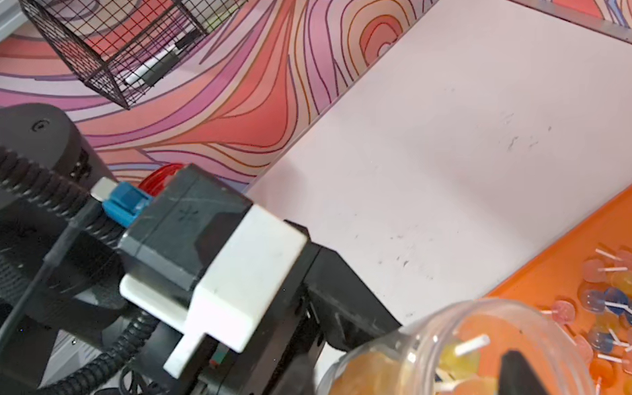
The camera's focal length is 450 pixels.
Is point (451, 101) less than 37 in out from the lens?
Yes.
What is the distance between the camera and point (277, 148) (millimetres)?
The depth is 861 mm.
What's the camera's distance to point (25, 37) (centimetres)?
The camera is 60.5 cm from point (25, 37).
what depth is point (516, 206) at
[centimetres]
51.5 cm or so.
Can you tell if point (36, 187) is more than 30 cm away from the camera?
No.
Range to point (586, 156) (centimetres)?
The depth is 49.0 cm.
